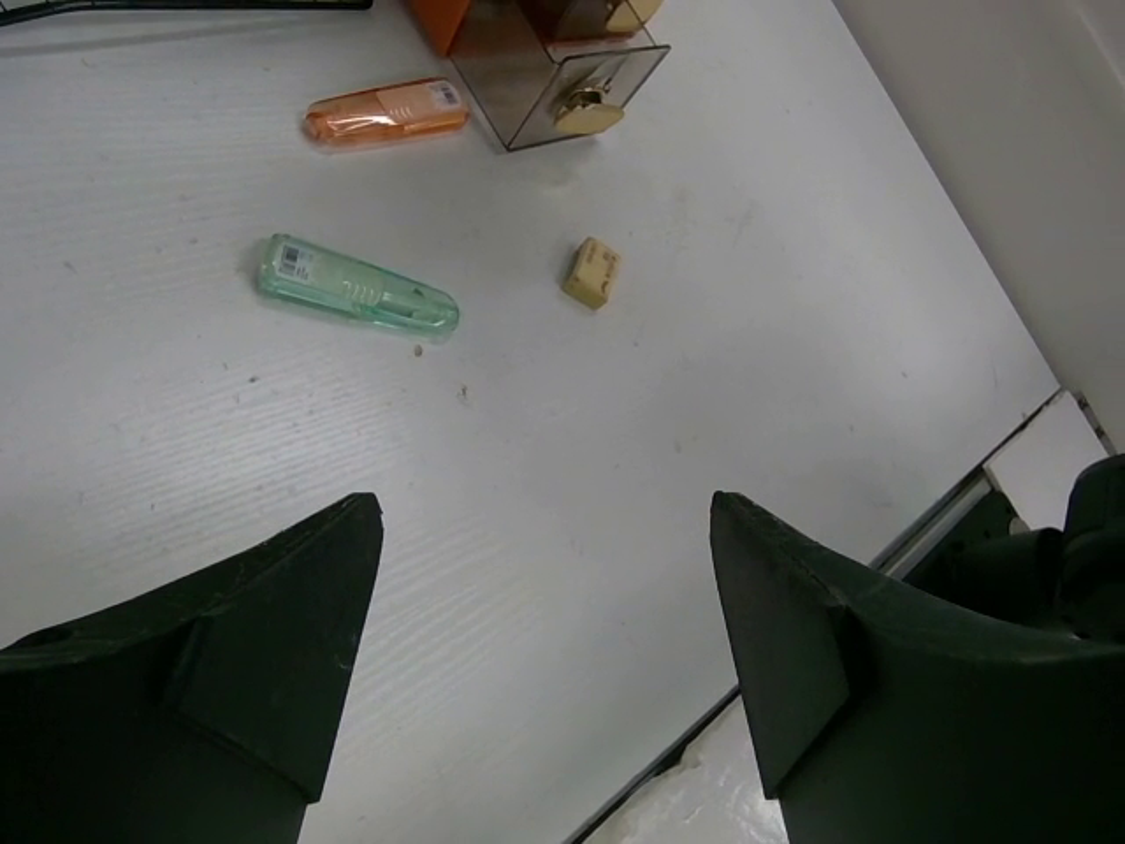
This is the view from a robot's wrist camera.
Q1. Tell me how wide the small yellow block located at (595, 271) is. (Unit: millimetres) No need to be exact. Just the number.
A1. 23

